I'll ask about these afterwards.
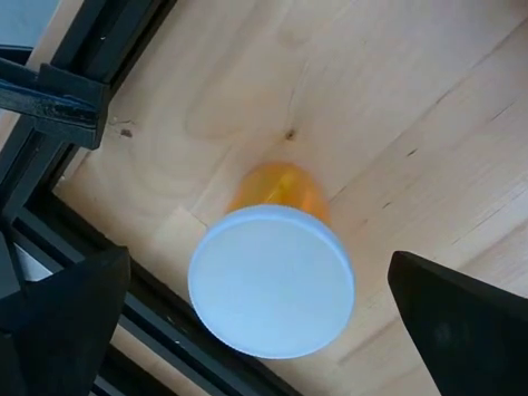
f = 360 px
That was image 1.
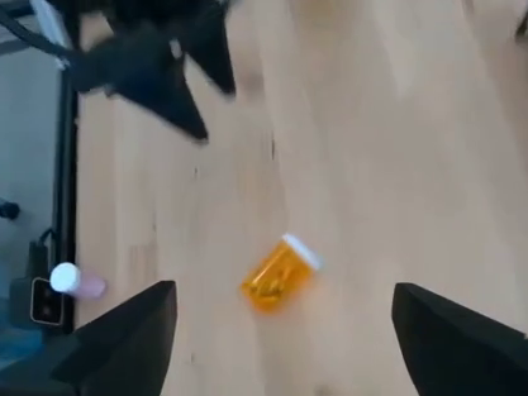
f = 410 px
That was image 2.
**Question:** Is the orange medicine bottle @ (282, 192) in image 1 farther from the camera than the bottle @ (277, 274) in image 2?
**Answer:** No.

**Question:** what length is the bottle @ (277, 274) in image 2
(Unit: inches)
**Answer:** About 3.1 inches.

